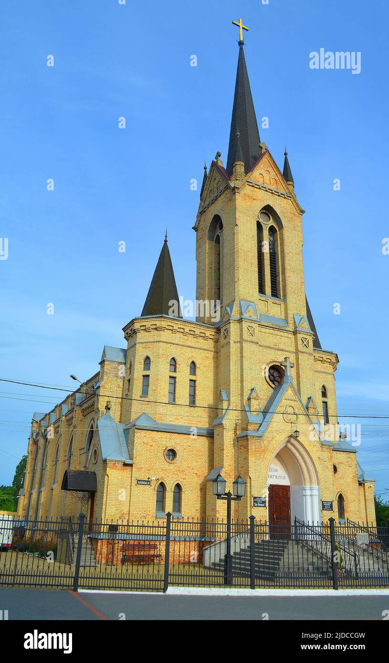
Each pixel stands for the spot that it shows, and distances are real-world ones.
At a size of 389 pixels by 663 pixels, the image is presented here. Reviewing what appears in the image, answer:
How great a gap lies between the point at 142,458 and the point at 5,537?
18154mm

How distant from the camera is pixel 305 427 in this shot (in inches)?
918

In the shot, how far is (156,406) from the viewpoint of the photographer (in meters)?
23.2

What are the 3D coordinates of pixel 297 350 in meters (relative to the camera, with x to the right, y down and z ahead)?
(5.43, 1.02, 26.28)

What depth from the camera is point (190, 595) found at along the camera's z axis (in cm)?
1234

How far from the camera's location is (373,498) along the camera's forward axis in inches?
1130

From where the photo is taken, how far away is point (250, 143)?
102 ft

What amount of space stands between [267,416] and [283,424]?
2.80 feet

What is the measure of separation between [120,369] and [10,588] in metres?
13.7

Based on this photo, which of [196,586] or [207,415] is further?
[207,415]

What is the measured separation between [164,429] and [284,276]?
11.3 metres

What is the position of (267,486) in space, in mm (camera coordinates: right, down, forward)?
(3218, 6824, 21984)

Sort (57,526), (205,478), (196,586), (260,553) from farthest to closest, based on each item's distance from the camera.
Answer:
(57,526) > (205,478) > (260,553) > (196,586)

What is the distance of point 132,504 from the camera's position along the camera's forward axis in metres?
20.8

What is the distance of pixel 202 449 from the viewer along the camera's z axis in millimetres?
23531

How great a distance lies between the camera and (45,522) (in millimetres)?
13906

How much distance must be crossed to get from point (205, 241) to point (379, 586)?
69.1ft

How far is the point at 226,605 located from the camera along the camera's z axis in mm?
10625

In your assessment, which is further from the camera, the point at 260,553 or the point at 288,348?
the point at 288,348

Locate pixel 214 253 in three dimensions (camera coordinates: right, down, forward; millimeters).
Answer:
(1180, -4676, 30078)

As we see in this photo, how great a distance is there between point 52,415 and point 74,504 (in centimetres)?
1324

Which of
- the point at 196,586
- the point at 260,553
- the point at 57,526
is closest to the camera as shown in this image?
the point at 196,586
